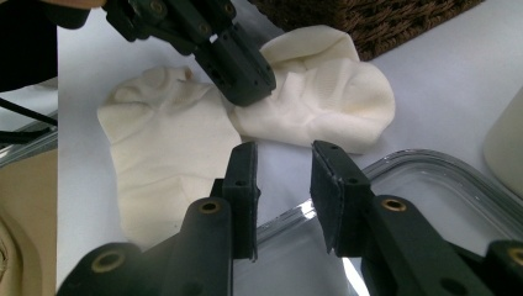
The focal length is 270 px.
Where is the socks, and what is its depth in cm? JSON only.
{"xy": [327, 93], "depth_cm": 14.3}
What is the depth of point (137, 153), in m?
0.159
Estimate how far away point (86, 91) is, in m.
0.221
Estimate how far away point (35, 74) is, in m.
1.215
